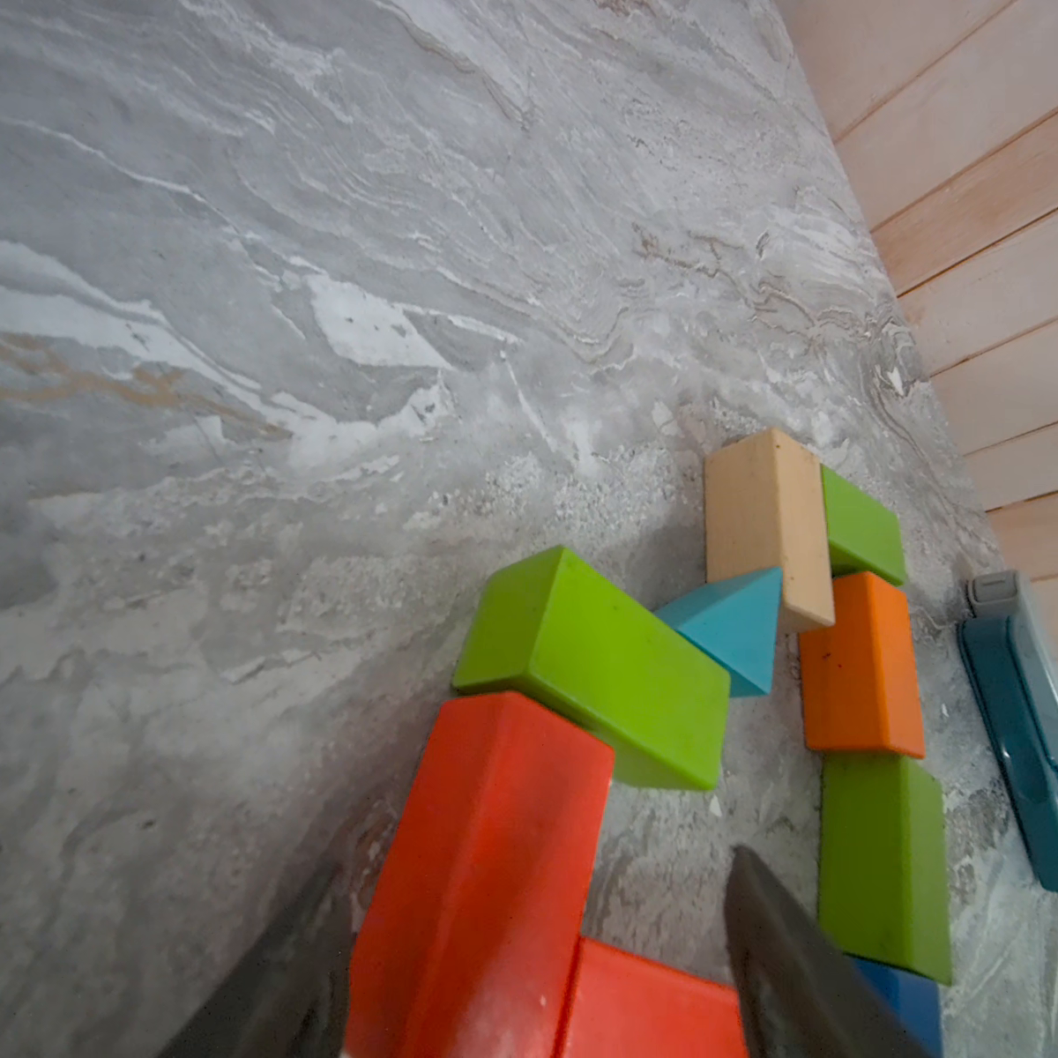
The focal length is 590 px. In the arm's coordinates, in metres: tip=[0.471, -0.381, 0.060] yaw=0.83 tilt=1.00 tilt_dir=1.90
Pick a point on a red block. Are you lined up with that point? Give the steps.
Red block: pixel (468, 935)
Spot straight below the gripper: (506, 870)
Offset right in the picture ≈ -0.007 m
Offset up in the picture ≈ -0.009 m
Picture right, in the arm's axes = (cos(yaw), sin(yaw)) = (cos(0.83), sin(0.83)) = (0.675, 0.738)
Picture up, in the arm's axes = (-sin(yaw), cos(yaw)) = (-0.738, 0.675)
Move = offset right × picture right + offset up × picture up = -0.007 × (0.675, 0.738) + (-0.009) × (-0.738, 0.675) = (0.002, -0.011) m
Target = tip + move = (0.471, -0.381) + (0.002, -0.011) = (0.473, -0.392) m
Length of the move = √(0.002² + (-0.011)²) = 0.011 m
Lined up (within 0.02 m)? 0.011 < 0.02, so yes
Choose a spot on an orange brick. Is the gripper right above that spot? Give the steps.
Orange brick: pixel (862, 714)
Spot straight below the gripper: (506, 870)
Offset right in the picture ≈ 0.154 m
Offset up in the picture ≈ 0.033 m
Picture right, in the arm's axes = (cos(yaw), sin(yaw)) = (cos(0.83), sin(0.83)) = (0.675, 0.738)
Picture up, in the arm's axes = (-sin(yaw), cos(yaw)) = (-0.738, 0.675)
Move = offset right × picture right + offset up × picture up = 0.154 × (0.675, 0.738) + 0.033 × (-0.738, 0.675) = (0.080, 0.136) m
Target = tip + move = (0.471, -0.381) + (0.080, 0.136) = (0.551, -0.245) m
Length of the move = √(0.080² + 0.136²) = 0.158 m
Lined up (within 0.02 m)? 0.158 ≥ 0.02, so no
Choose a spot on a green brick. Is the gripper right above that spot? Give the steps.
Green brick: pixel (568, 644)
Spot straight below the gripper: (506, 870)
Offset right in the picture ≈ 0.012 m
Offset up in the picture ≈ 0.037 m
Picture right, in the arm's axes = (cos(yaw), sin(yaw)) = (cos(0.83), sin(0.83)) = (0.675, 0.738)
Picture up, in the arm's axes = (-sin(yaw), cos(yaw)) = (-0.738, 0.675)
Move = offset right × picture right + offset up × picture up = 0.012 × (0.675, 0.738) + 0.037 × (-0.738, 0.675) = (-0.019, 0.034) m
Target = tip + move = (0.471, -0.381) + (-0.019, 0.034) = (0.452, -0.347) m
Length of the move = √((-0.019)² + 0.034²) = 0.039 m
Lined up (within 0.02 m)? 0.039 ≥ 0.02, so no
